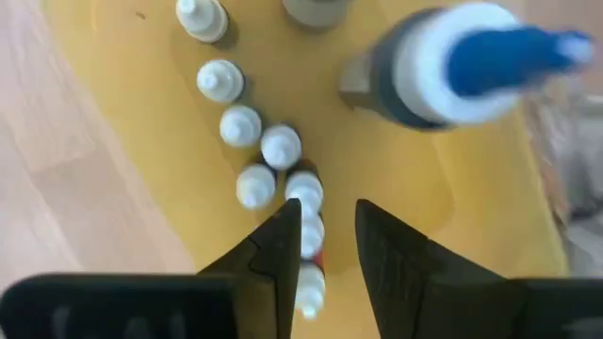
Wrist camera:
Considering only vertical motion in the image, which direction moves the gripper away from the bigger blue-topped bottle? Return JSON.

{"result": "down"}

If the robot picked up the food coloring bottles and set it down at the bigger blue-topped bottle, would the object move farther from the camera or closer to the camera? Return JSON.

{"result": "closer"}

which way does the bigger blue-topped bottle move in the image to get to the yellow tray seen at (443,188), up or down? Return JSON.

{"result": "down"}

Moving right, would the food coloring bottles be retreating from the gripper? Return JSON.

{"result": false}

In the photo, does the food coloring bottles lie right or left of the yellow tray seen at (443,188)? Return JSON.

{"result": "left"}

Would getting the yellow tray seen at (443,188) to the bigger blue-topped bottle involve moving it closer to the camera or farther from the camera? Return JSON.

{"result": "closer"}

Which way along the image's horizontal axis does the food coloring bottles need to go to meet the bigger blue-topped bottle? Reply with left or right. Return JSON.

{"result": "right"}

The food coloring bottles doesn't move. Which direction in the frame, up or down, does the bigger blue-topped bottle have to travel to reach it? Return JSON.

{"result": "down"}

